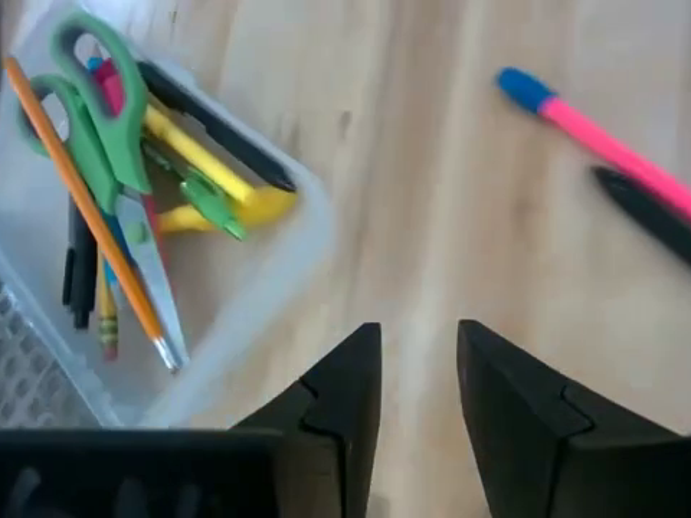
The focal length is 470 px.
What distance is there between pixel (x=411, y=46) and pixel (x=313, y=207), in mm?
89
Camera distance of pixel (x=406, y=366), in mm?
186
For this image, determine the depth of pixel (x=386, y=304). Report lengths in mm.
194
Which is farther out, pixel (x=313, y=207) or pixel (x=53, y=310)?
pixel (x=53, y=310)
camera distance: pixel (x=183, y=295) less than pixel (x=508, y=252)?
No
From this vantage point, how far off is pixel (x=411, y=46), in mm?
211
